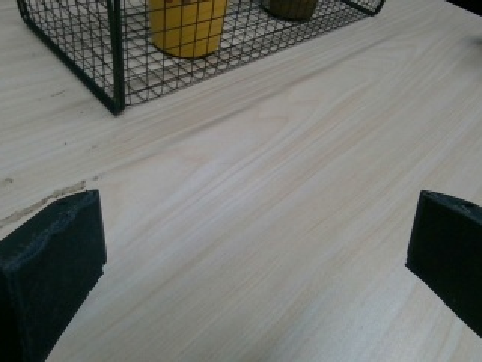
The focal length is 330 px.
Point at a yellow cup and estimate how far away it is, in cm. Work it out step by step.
Location: (186, 20)
Endpoints: (151, 28), (222, 28)
Size in the image = 222 - 151 = 71 px
True size: about 5.8 cm
Depth = focal length * true size / size in the image = 330 * 5.8 / 71 = 27.0 cm
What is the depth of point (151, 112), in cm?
23.0
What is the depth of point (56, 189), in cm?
17.8
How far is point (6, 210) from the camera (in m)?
0.17
